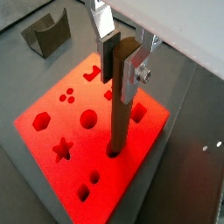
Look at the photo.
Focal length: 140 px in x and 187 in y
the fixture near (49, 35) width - 14.6 centimeters
